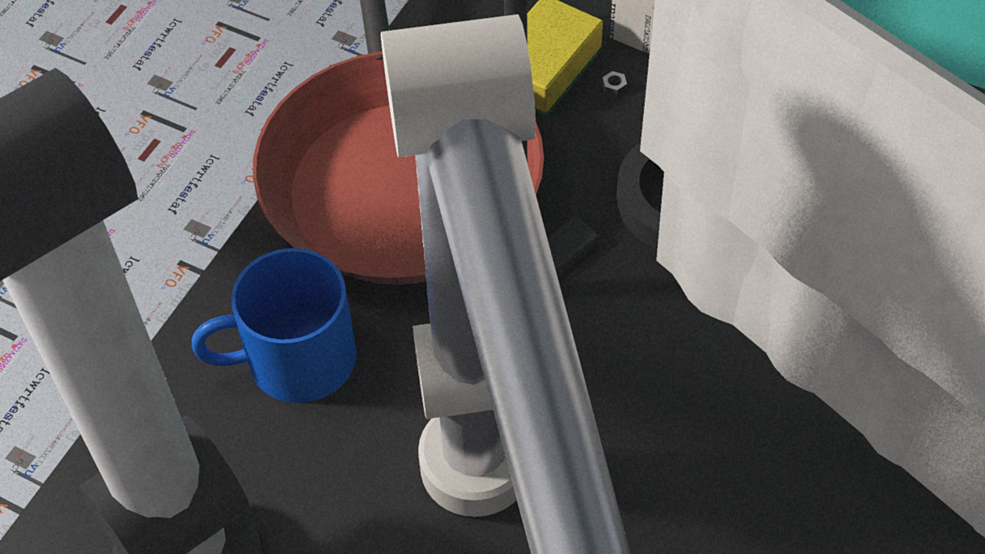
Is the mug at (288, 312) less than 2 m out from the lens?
Yes
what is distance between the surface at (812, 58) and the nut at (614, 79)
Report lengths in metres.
0.60
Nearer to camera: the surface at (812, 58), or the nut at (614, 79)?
surface at (812, 58)
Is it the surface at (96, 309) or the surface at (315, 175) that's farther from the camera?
surface at (315, 175)
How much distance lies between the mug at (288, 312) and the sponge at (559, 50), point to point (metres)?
0.33
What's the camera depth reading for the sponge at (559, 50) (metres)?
1.34
